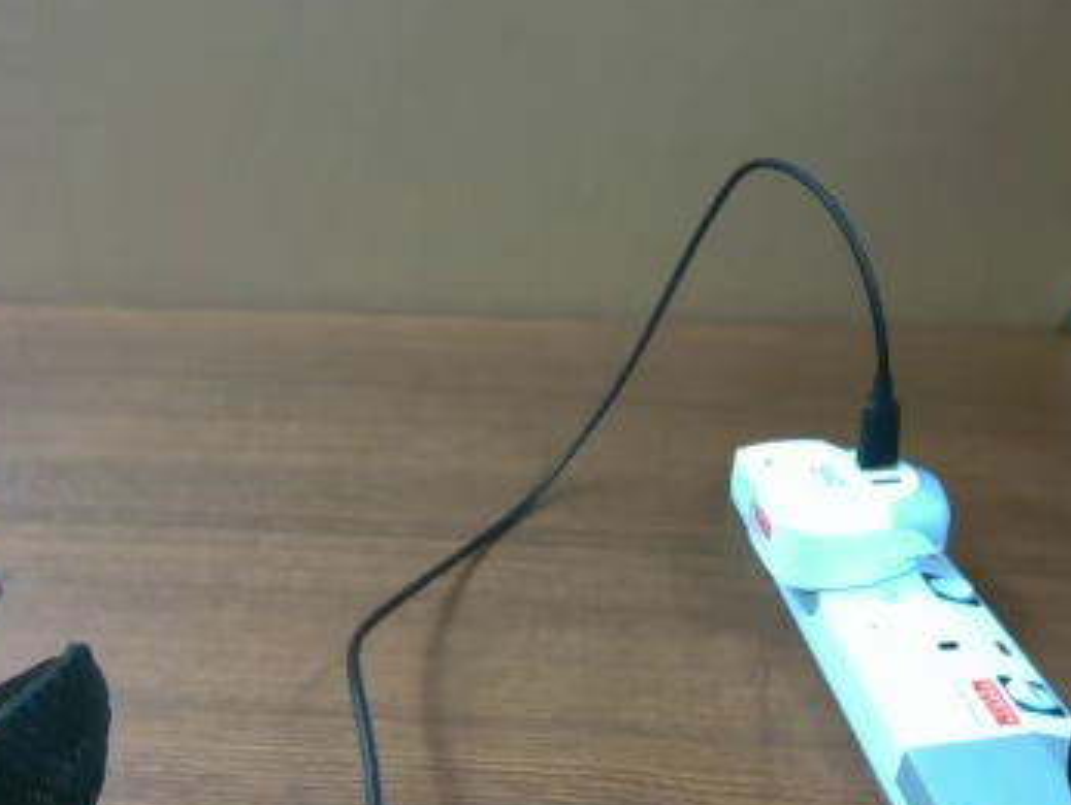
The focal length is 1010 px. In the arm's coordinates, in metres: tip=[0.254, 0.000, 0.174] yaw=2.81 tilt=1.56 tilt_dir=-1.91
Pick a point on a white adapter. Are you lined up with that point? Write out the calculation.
White adapter: at (840, 506)
Where the gripper would land, going straight down: below the picture
Gap right in the picture ≈ 0.092 m
Gap up in the picture ≈ 0.230 m
Picture right, in the arm's axes = (cos(yaw), sin(yaw)) = (cos(2.81), sin(2.81)) = (-0.946, 0.326)
Picture up, in the arm's axes = (-sin(yaw), cos(yaw)) = (-0.326, -0.946)
Move = gap right * picture right + gap up * picture up = 0.092 * (-0.946, 0.326) + 0.230 * (-0.326, -0.946) = (-0.162, -0.188) m
Goal = tip + move = (0.254, 0.000) + (-0.162, -0.188) = (0.092, -0.188) m
Distance to move = sqrt((-0.162)^2 + (-0.188)^2) = 0.248 m
Lined up (within 0.02 m)? 0.248 >= 0.02, so no
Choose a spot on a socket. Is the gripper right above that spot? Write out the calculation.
Socket: at (927, 679)
Where the gripper would land, going straight down: below the picture
Gap right in the picture ≈ 0.113 m
Gap up in the picture ≈ 0.178 m
Picture right, in the arm's axes = (cos(yaw), sin(yaw)) = (cos(2.81), sin(2.81)) = (-0.946, 0.326)
Picture up, in the arm's axes = (-sin(yaw), cos(yaw)) = (-0.326, -0.946)
Move = gap right * picture right + gap up * picture up = 0.113 * (-0.946, 0.326) + 0.178 * (-0.326, -0.946) = (-0.165, -0.132) m
Goal = tip + move = (0.254, 0.000) + (-0.165, -0.132) = (0.089, -0.132) m
Distance to move = sqrt((-0.165)^2 + (-0.132)^2) = 0.211 m
Lined up (within 0.02 m)? 0.211 >= 0.02, so no
